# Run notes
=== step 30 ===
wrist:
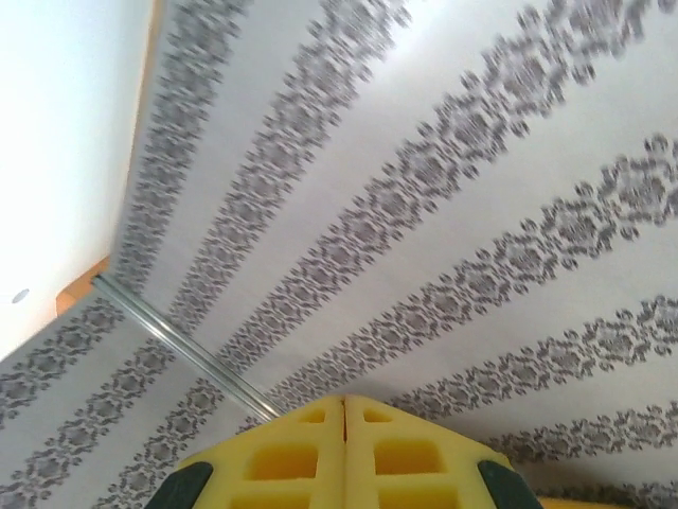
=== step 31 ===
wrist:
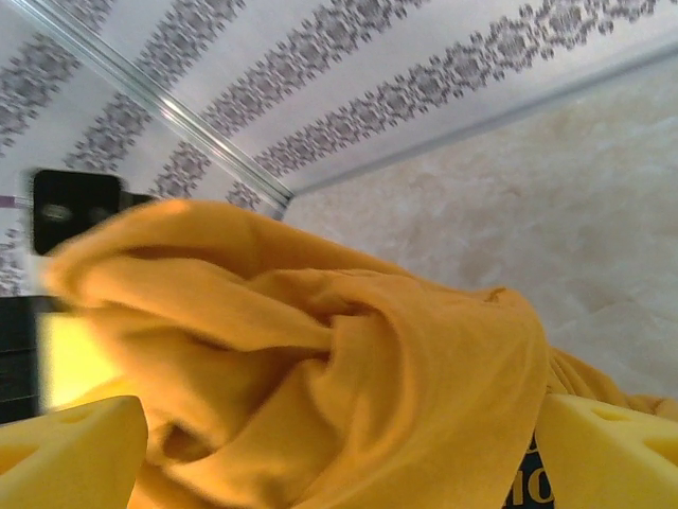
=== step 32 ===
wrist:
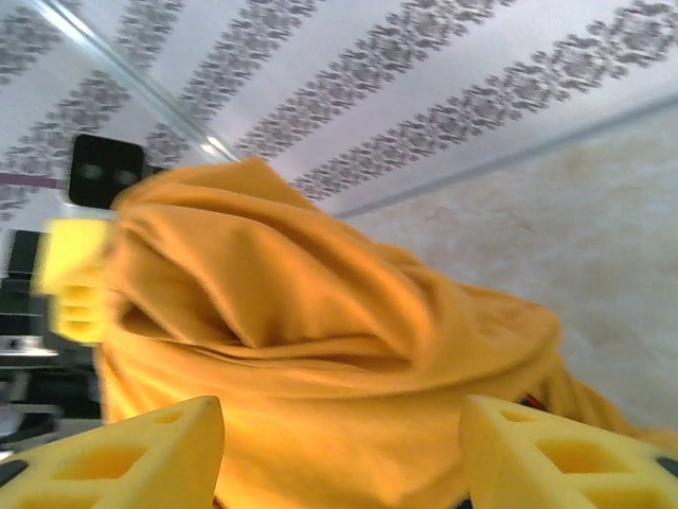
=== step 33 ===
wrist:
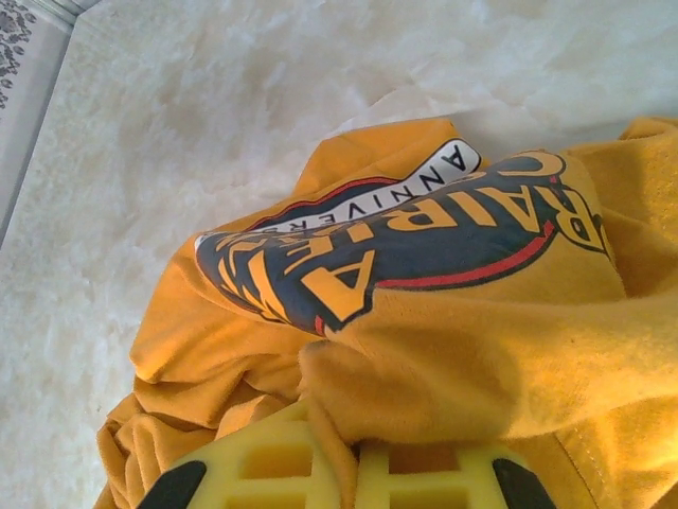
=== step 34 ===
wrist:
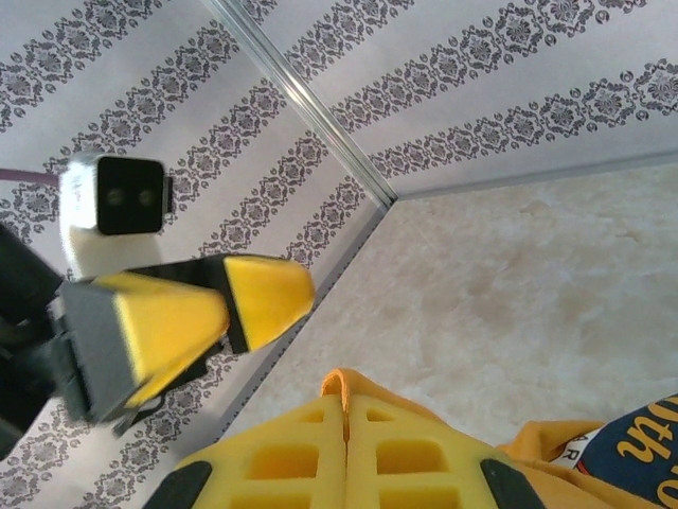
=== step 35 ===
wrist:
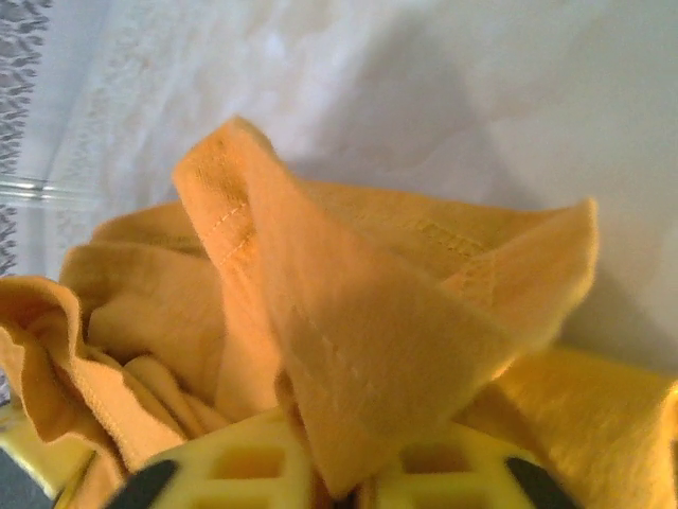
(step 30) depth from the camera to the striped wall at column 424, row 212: 44.4 cm
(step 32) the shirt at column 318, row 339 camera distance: 16.6 cm
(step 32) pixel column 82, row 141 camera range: 22.7 cm
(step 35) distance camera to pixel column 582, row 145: 9.0 cm
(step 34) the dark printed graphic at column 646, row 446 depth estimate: 25.4 cm
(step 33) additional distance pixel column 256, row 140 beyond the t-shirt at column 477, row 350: 24.8 cm
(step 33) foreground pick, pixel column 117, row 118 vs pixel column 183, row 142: Pixel column 183, row 142
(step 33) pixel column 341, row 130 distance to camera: 26.9 cm
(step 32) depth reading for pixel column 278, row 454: 17.5 cm
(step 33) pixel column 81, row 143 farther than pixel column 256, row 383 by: 31.1 cm
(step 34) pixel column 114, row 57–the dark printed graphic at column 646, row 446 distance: 85.2 cm
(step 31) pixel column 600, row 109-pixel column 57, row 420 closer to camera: Pixel column 57, row 420
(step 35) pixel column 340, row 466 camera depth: 6.5 cm
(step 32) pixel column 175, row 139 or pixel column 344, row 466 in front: Pixel column 344, row 466
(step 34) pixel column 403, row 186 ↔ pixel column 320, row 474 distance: 90.1 cm
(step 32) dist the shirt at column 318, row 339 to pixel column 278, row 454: 5.4 cm
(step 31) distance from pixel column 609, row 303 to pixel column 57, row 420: 36.6 cm
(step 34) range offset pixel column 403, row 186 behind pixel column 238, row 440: 85.8 cm
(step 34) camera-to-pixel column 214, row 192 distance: 79.3 cm
